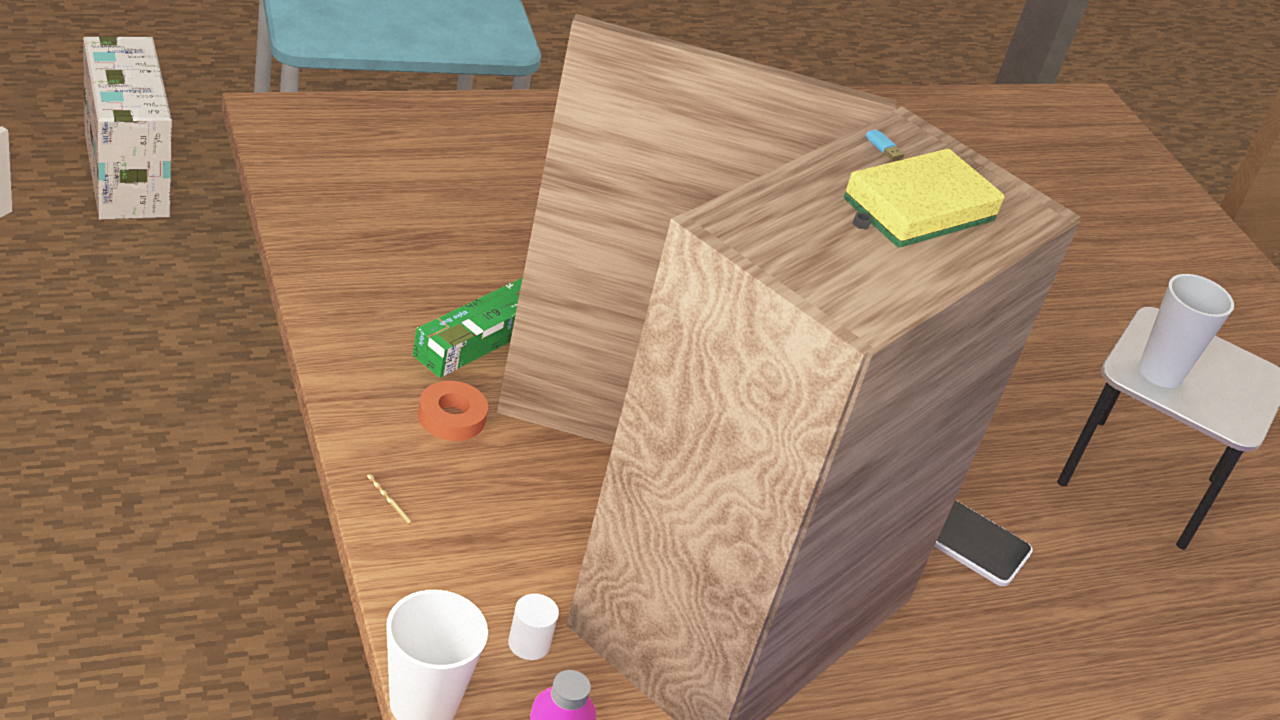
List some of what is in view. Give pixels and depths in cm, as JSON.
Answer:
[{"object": "box", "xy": [468, 331], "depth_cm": 177.4}]

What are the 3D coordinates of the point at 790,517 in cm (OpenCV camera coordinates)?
(11.5, 12.0, 128.8)

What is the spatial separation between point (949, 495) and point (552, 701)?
0.43m

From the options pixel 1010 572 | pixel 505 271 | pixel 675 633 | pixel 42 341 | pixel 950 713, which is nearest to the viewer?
pixel 675 633

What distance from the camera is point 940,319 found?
1.24 metres

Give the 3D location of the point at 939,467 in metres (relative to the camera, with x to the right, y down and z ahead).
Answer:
(0.260, 0.093, 1.467)

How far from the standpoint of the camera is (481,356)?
180.7 centimetres

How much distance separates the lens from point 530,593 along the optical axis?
1569 millimetres

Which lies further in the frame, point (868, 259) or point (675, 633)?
point (675, 633)

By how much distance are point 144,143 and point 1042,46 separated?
6.080ft

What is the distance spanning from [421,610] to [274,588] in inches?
41.99

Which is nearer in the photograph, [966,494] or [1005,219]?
[1005,219]

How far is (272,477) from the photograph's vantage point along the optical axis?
2590 millimetres

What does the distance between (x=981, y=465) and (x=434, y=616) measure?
0.69 m

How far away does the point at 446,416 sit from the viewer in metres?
1.70

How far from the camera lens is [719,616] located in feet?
4.57

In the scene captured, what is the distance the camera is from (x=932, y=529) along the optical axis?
1.57m

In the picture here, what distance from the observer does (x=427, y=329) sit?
176.4 centimetres
